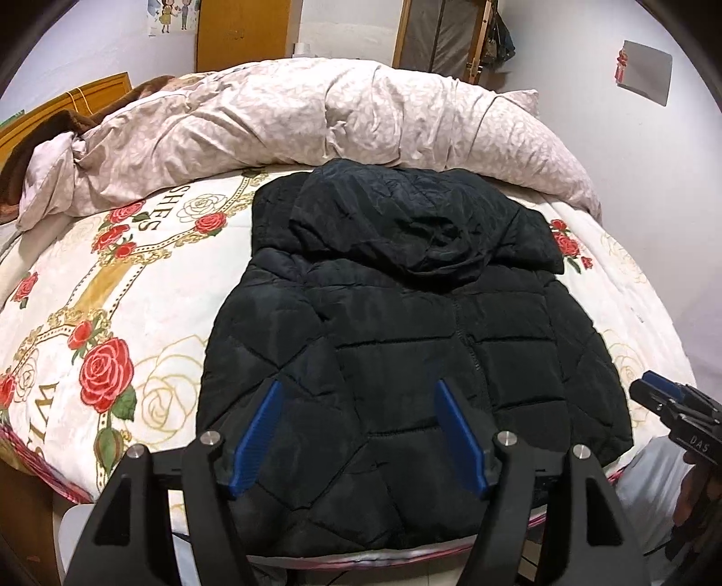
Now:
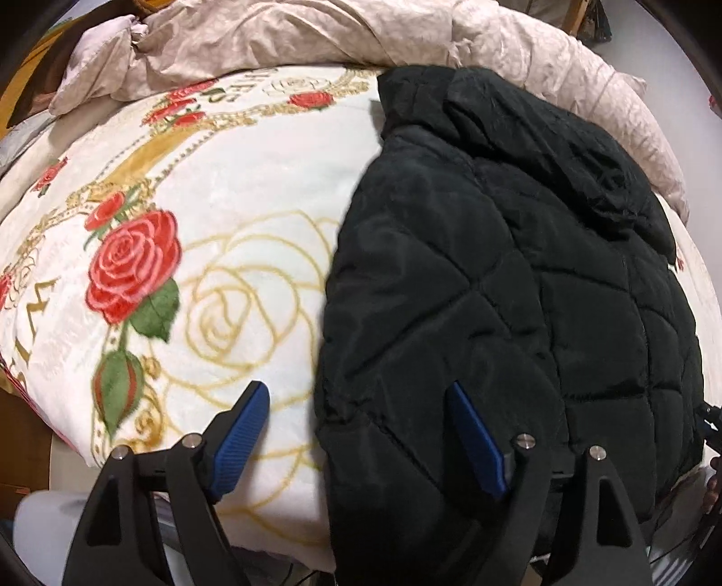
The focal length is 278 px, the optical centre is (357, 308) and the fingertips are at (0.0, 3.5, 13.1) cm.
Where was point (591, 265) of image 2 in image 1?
[403, 328]
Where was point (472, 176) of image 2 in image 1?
[299, 286]
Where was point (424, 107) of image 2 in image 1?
[275, 229]
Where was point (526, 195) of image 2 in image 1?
[347, 285]
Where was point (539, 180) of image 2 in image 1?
[366, 265]
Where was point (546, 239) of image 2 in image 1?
[353, 321]
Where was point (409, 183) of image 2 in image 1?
[244, 311]
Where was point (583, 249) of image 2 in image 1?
[396, 315]
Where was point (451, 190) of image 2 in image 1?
[272, 308]
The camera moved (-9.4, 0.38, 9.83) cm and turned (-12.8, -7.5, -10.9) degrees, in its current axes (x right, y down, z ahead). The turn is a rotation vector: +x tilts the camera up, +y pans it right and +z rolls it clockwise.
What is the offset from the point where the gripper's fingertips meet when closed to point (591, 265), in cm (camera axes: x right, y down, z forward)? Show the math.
In image 1: (403, 328)
Lens distortion: too large to triangulate
Depth by eye ≈ 14.5 cm
Right of the camera ≈ 16.8 cm
Down from the camera ≈ -3.1 cm
Offset = (right, down, depth) − fingertips = (16.8, -3.1, 14.5) − (0.0, 3.5, 13.1) = (16.8, -6.6, 1.4) cm
Is that point where the fingertips would close? no
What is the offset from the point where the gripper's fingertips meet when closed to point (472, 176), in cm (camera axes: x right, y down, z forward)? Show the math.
In image 1: (299, 286)
Lens distortion: too large to triangulate
Depth by eye ≈ 16.4 cm
Right of the camera ≈ 7.9 cm
Down from the camera ≈ -9.1 cm
Offset = (right, down, depth) − fingertips = (7.9, -9.1, 16.4) − (0.0, 3.5, 13.1) = (7.9, -12.6, 3.3) cm
Is that point where the fingertips would close? no
